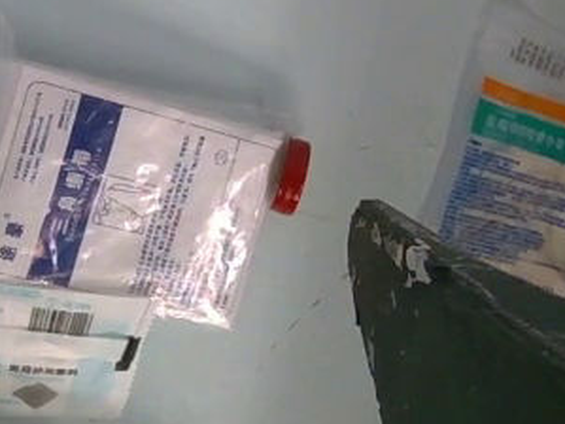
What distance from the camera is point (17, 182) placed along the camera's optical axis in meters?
0.229

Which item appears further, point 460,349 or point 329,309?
point 329,309

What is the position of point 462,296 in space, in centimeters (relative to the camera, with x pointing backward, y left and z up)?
(-10.6, -2.1, -1.0)

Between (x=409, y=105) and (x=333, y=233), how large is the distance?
5.5cm

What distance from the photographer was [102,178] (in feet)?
0.789

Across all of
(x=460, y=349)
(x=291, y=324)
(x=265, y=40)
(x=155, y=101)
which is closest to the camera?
(x=460, y=349)

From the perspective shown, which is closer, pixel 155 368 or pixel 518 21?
pixel 155 368

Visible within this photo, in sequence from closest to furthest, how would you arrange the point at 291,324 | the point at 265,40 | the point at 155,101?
the point at 155,101, the point at 265,40, the point at 291,324

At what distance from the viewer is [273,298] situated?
30.3cm

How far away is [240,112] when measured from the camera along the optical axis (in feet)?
0.908

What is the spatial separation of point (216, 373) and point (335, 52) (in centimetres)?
12.2

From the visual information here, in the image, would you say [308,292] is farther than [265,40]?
Yes

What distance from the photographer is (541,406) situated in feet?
0.284

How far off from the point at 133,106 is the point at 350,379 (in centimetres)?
14.3

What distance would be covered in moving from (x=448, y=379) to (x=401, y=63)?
0.209 meters

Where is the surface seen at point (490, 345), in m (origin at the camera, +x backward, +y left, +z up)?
(-0.097, -0.022, -0.014)

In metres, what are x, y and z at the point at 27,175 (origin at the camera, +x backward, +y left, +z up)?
(-0.230, 0.074, 0.010)

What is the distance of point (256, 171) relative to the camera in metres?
0.266

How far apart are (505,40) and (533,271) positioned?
9.0 cm

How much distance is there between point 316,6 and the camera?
285mm

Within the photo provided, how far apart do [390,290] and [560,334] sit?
0.039 m

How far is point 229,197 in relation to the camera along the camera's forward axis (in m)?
0.263

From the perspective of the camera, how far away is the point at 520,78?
1.069ft
